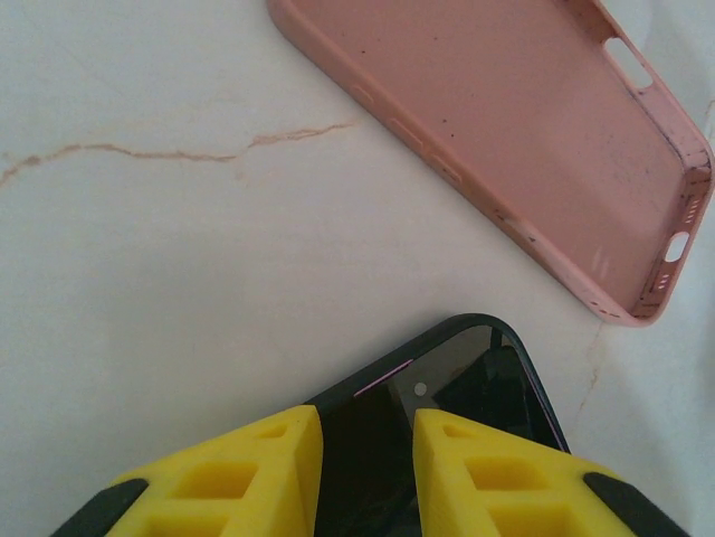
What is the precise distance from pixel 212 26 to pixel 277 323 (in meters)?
0.07

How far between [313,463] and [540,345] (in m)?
0.08

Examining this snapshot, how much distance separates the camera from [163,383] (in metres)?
0.09

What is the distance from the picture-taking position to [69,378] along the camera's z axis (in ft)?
0.28

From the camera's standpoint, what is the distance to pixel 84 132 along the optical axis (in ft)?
0.29

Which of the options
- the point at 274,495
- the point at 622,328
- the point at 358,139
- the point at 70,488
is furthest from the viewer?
the point at 622,328

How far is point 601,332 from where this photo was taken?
14.0cm

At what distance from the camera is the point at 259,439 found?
76 millimetres

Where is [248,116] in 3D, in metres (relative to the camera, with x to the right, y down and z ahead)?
(-0.025, -0.035, 0.102)

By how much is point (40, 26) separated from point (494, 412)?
0.432 ft

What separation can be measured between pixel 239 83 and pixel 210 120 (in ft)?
0.04

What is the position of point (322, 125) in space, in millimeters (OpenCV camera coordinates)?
(-9, -35, 108)

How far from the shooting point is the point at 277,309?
0.10 meters

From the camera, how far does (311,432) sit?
85mm

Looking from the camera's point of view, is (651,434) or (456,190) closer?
(456,190)

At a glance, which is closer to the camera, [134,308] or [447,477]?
[447,477]

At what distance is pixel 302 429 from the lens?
80mm

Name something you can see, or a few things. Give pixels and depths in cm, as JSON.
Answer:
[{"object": "pink case", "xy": [503, 123], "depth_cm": 12.7}]
